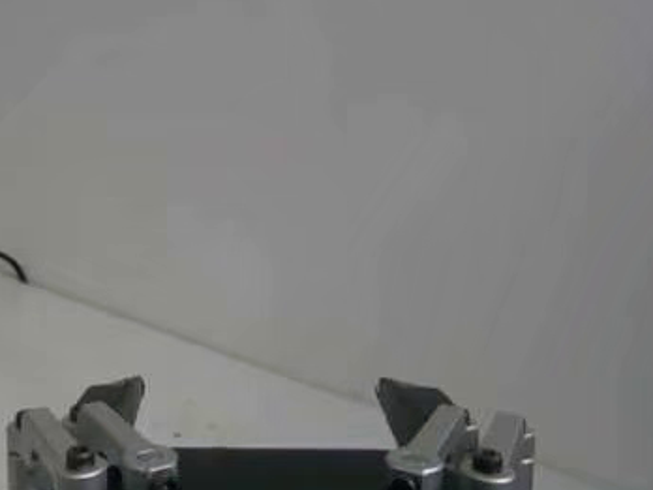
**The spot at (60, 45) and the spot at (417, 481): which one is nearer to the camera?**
the spot at (417, 481)

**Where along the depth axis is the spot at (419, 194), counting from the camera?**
roughly 51.3 cm

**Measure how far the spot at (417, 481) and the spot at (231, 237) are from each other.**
roughly 42.1 cm

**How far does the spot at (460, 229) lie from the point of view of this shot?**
roughly 51.1 cm

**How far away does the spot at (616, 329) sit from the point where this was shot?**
roughly 50.1 cm

